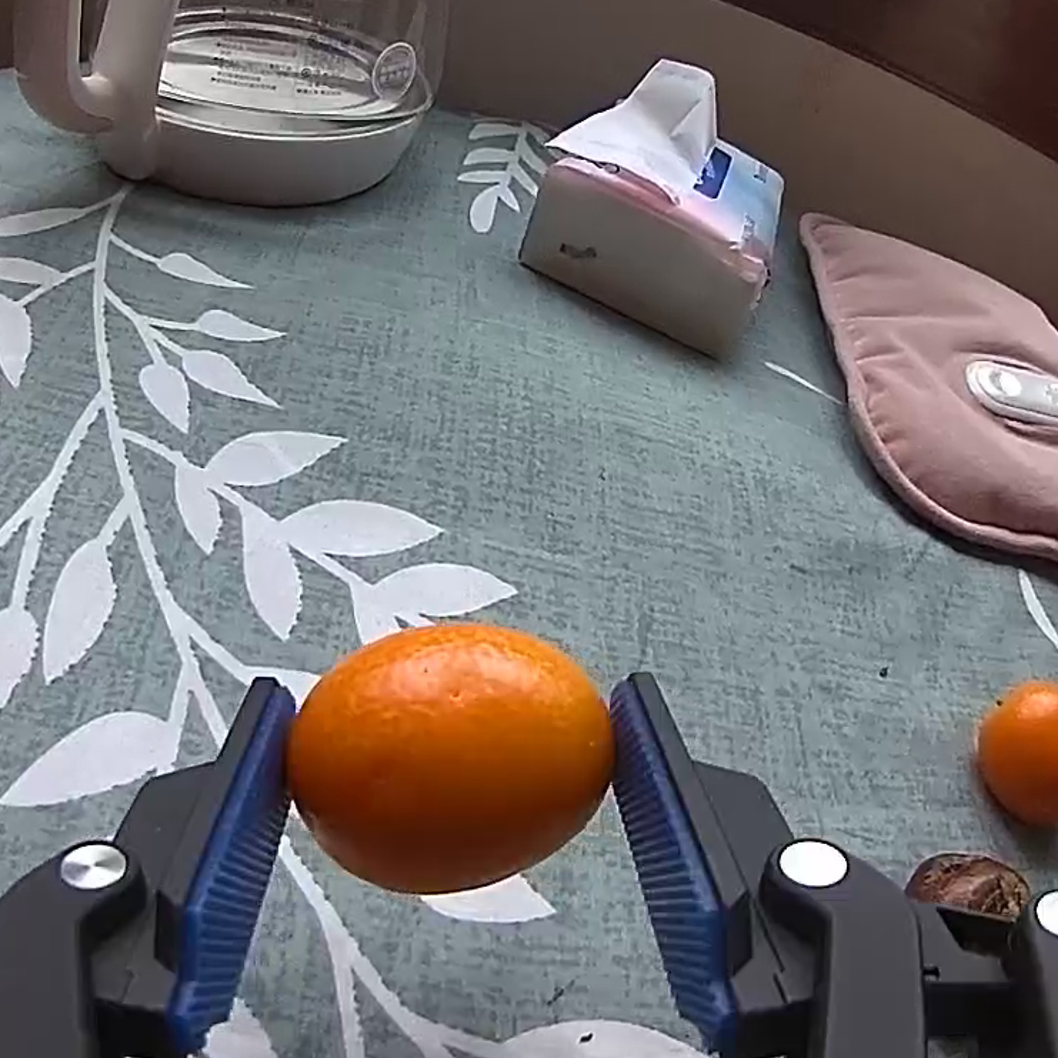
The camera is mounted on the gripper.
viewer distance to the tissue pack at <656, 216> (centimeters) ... 31.0
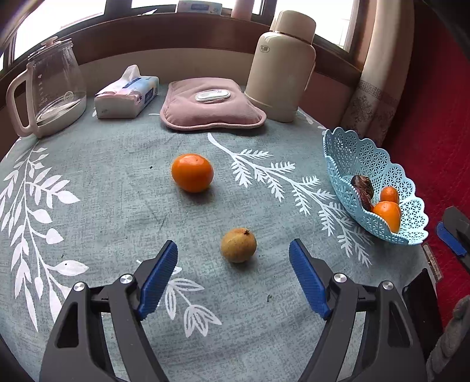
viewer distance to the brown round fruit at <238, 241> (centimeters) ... 12.9
